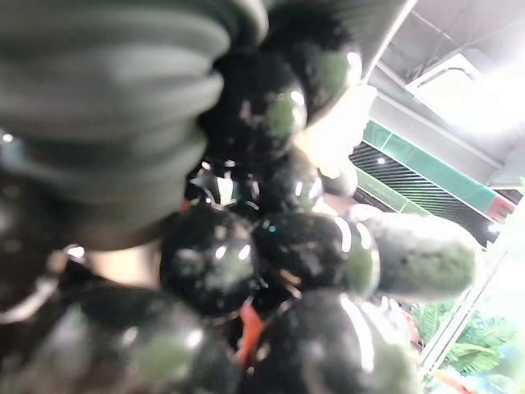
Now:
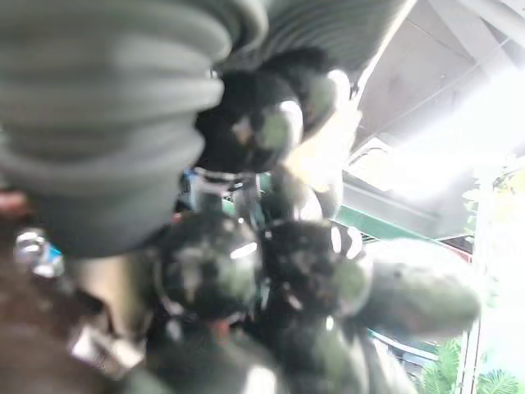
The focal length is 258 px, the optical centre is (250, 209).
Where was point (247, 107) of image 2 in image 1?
moved
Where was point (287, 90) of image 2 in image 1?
moved
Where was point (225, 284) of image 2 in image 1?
moved
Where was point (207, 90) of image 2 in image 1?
on the gripper
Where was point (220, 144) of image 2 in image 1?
on the gripper
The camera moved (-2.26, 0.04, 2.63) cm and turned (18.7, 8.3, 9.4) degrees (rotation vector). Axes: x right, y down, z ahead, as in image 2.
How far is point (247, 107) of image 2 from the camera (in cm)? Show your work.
Same point in image 1: it moved, so can't triangulate
Depth by eye ≈ 6.9 cm
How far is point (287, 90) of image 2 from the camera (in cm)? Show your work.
Same point in image 1: it moved, so can't triangulate
Depth by eye ≈ 7.3 cm
